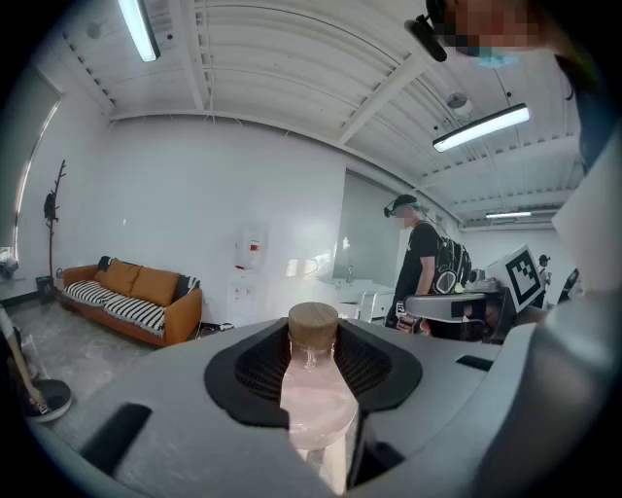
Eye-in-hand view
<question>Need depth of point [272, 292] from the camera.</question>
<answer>approximately 68.1 inches</answer>
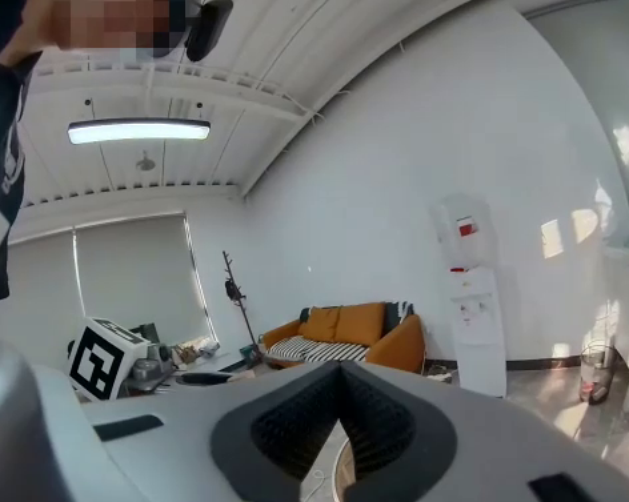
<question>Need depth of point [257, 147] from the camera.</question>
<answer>approximately 100.5 inches</answer>
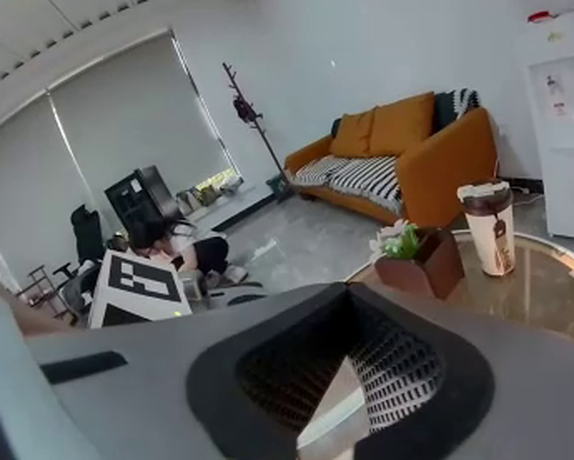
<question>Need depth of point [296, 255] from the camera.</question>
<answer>approximately 74.3 inches</answer>
